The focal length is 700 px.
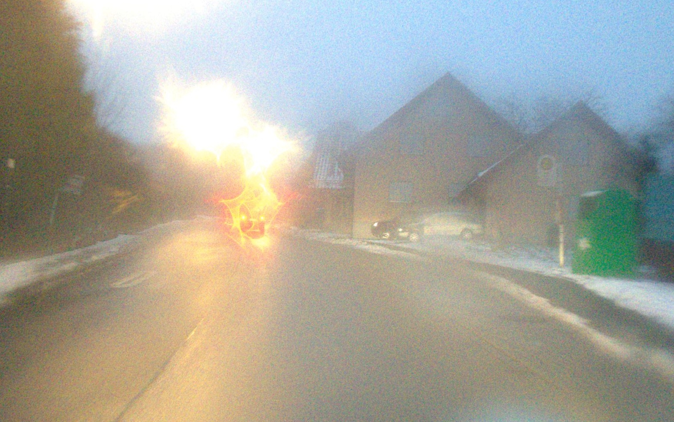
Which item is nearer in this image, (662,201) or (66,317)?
(66,317)

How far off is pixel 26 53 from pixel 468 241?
732 inches

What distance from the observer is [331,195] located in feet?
165

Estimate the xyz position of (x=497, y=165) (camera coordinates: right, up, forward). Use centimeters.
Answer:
(792, 212, 3428)

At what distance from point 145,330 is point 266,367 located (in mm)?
2770

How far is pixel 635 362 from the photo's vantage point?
292 inches

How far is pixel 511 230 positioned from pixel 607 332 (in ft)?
86.4

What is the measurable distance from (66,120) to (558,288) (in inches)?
556

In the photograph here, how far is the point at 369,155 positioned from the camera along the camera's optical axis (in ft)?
137

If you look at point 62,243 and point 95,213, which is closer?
point 62,243

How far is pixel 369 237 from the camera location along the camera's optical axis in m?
41.4

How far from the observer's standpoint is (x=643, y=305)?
11538 mm

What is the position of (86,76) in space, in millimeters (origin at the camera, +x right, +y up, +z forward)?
(-7491, 3844, 21063)

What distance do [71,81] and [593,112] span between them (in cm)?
2428

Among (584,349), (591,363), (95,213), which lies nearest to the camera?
(591,363)

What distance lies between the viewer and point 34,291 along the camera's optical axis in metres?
13.4

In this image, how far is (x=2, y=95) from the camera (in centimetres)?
1708

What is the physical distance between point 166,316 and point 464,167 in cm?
3261

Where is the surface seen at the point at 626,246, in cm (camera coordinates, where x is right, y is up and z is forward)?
(667, -78, 1605)

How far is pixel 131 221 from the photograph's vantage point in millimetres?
35220

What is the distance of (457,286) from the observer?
15908mm

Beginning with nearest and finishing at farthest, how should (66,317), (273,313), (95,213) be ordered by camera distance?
(66,317), (273,313), (95,213)
